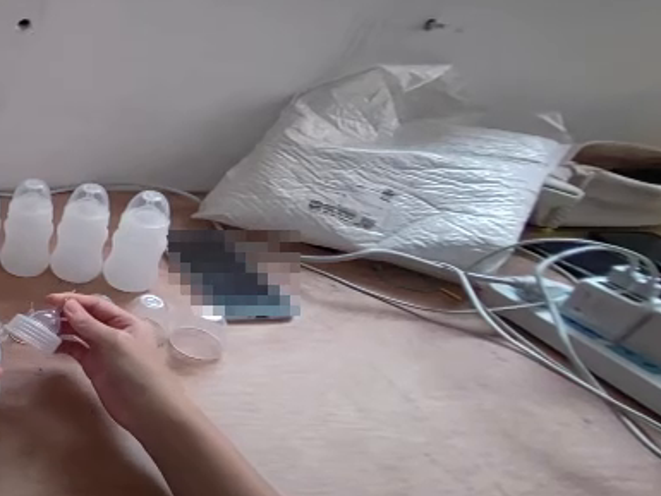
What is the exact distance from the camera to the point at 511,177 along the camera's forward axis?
0.80 meters

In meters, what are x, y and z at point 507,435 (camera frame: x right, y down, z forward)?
(0.102, 0.173, 0.596)

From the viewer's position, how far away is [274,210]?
715 millimetres

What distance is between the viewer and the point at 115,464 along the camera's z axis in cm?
41.9

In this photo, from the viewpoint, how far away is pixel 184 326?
553 mm

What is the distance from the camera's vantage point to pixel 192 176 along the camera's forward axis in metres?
0.79

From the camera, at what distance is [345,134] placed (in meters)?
0.82

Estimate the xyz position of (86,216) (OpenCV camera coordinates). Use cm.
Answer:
(-18.3, -2.5, 51.3)

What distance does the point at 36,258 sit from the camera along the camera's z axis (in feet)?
1.75

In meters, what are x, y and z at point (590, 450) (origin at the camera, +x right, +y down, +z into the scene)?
(0.146, 0.178, 0.613)

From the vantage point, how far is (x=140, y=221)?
530 millimetres

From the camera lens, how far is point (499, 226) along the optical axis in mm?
747
